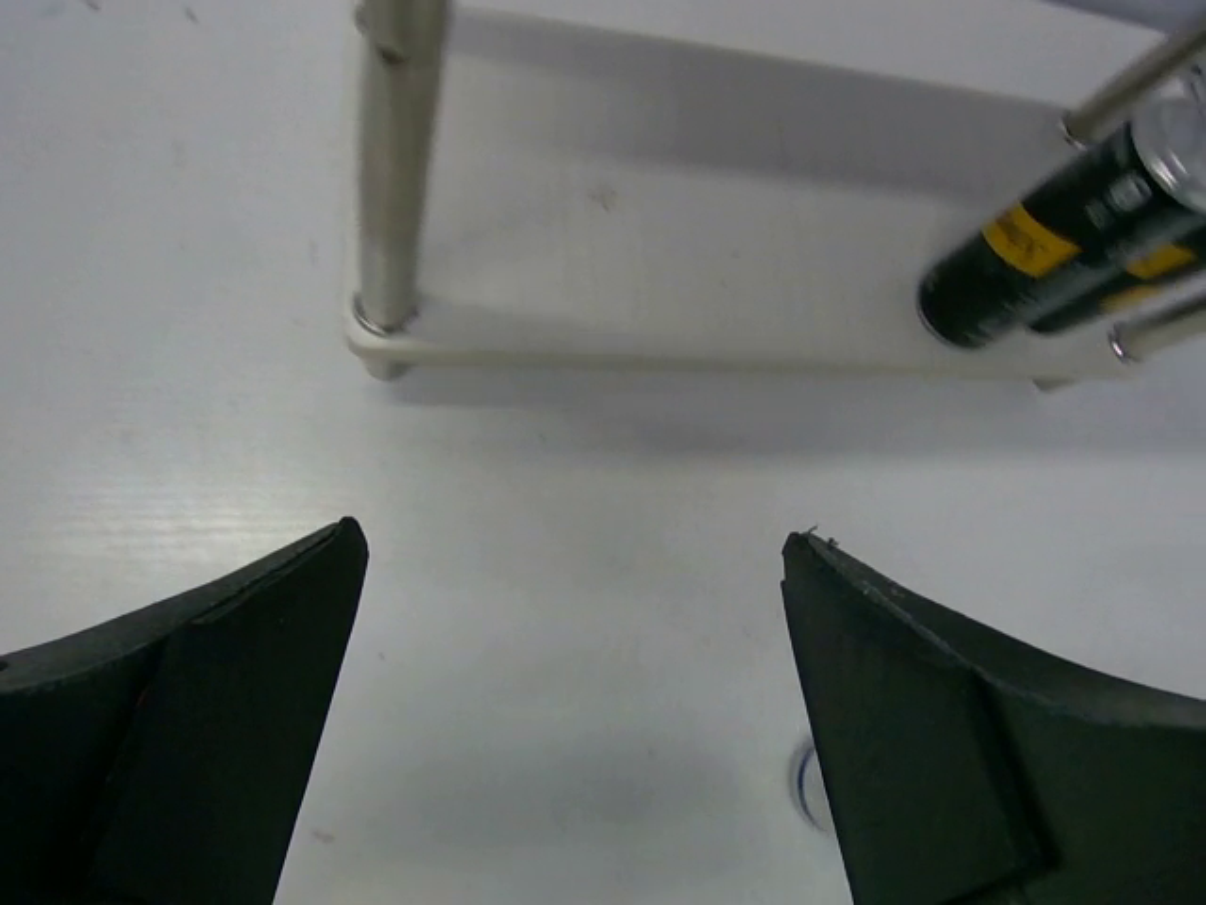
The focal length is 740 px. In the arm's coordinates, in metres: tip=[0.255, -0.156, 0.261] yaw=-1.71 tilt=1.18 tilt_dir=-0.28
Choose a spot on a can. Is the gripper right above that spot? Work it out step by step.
Can: pixel (1127, 198)
Going straight down, the gripper lands at: (440, 614)
Offset right in the image: about 0.255 m
Offset up in the image: about 0.168 m
Image right, in the arm's axes = (cos(yaw), sin(yaw)) = (cos(-1.71), sin(-1.71)) = (-0.139, -0.990)
Image up, in the arm's axes = (-sin(yaw), cos(yaw)) = (0.990, -0.139)
Move = offset right * image right + offset up * image up = 0.255 * (-0.139, -0.990) + 0.168 * (0.990, -0.139) = (0.131, -0.276) m
Goal = tip + move = (0.255, -0.156) + (0.131, -0.276) = (0.386, -0.432) m
Length of the move = sqrt(0.131^2 + (-0.276)^2) = 0.306 m
Lined up (within 0.02 m)? 0.306 >= 0.02, so no
